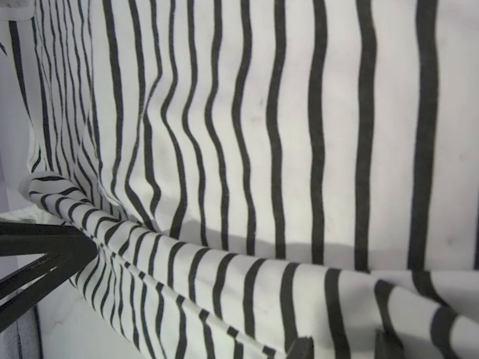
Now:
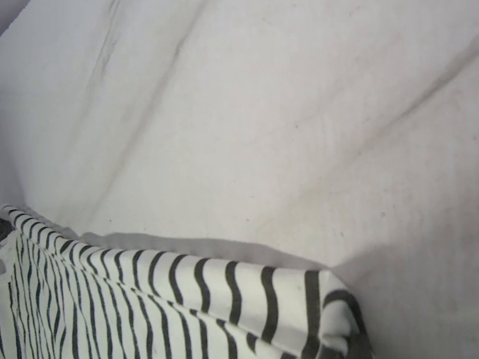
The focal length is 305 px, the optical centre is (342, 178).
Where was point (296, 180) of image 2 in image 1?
out of view
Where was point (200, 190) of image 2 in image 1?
out of view
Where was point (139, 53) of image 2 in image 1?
out of view
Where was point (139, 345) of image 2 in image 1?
out of view
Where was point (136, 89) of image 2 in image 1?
out of view
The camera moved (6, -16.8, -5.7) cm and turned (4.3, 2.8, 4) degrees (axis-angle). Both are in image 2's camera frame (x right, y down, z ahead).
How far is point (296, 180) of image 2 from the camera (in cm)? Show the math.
Same point in image 1: out of view, so can't triangulate
Estimated depth ≈ 10.9 cm
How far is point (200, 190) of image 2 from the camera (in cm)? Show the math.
Same point in image 1: out of view, so can't triangulate
Estimated depth ≈ 13.9 cm
